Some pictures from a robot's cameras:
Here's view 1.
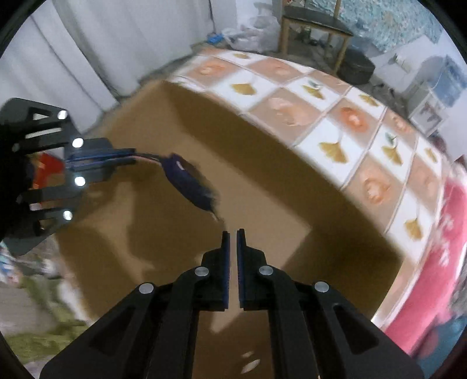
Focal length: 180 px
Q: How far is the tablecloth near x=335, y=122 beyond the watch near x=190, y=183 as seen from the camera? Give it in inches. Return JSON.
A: {"estimate_in": 4.6}
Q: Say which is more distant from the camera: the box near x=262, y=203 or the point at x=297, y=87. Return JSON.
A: {"estimate": "point at x=297, y=87"}
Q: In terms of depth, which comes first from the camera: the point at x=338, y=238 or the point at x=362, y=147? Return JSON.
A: {"estimate": "point at x=338, y=238"}
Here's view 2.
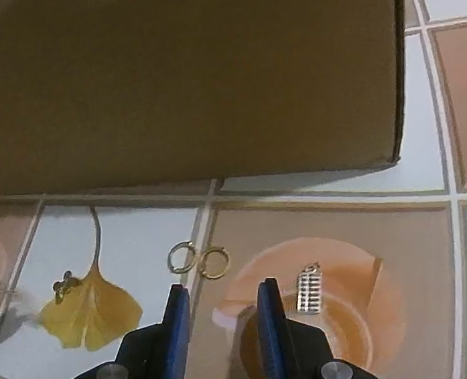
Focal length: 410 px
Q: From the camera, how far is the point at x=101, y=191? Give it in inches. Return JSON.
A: {"estimate_in": 7.6}
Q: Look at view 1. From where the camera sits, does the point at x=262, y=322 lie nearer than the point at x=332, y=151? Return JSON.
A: {"estimate": true}
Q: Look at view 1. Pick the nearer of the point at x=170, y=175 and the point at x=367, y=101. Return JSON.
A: {"estimate": "point at x=170, y=175"}
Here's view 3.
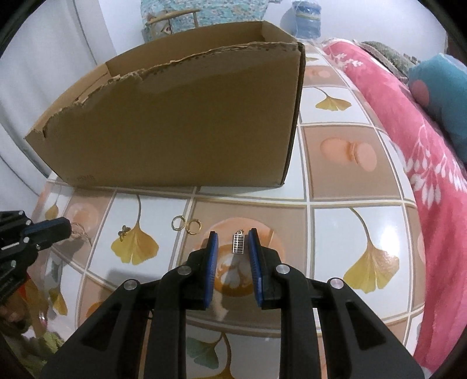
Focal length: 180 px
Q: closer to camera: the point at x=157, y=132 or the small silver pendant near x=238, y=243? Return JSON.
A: {"estimate": "point at x=157, y=132"}
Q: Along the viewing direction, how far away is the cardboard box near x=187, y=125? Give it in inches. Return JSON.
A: {"estimate_in": 3.9}
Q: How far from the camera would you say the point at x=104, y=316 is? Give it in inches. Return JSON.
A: {"estimate_in": 1.7}
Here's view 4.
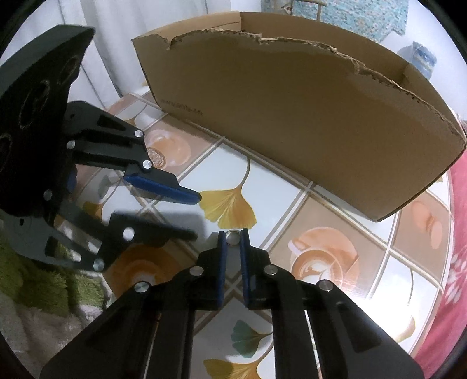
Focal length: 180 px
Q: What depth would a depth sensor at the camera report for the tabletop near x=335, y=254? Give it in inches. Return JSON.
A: {"estimate_in": 4.6}
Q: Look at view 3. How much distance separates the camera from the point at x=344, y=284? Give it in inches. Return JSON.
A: {"estimate_in": 2.4}
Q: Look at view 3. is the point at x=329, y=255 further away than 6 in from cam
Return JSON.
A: {"estimate": false}
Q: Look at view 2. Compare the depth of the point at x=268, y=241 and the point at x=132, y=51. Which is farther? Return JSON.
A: {"estimate": "point at x=268, y=241"}
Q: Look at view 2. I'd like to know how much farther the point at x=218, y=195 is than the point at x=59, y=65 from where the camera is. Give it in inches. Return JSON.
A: {"estimate_in": 2.0}
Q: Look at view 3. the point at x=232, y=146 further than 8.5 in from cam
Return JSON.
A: {"estimate": false}
